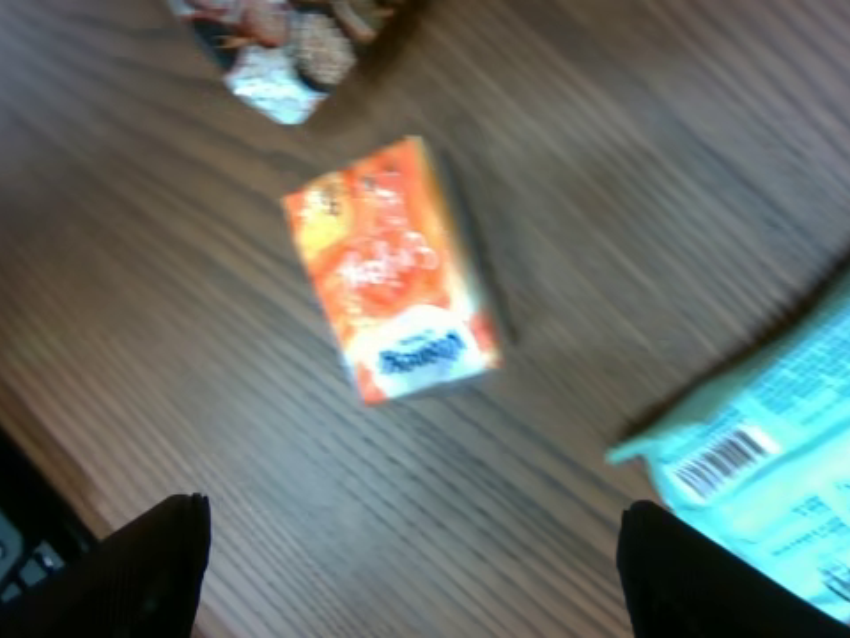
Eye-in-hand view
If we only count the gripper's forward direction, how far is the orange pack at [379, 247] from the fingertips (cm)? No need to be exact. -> 10 cm.
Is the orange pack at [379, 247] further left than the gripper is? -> Yes.
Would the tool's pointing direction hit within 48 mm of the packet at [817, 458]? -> No.
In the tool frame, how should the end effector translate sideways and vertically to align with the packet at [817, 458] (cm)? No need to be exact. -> Right: 11 cm and down: 3 cm.
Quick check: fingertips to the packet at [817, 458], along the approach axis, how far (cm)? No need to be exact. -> 6 cm.
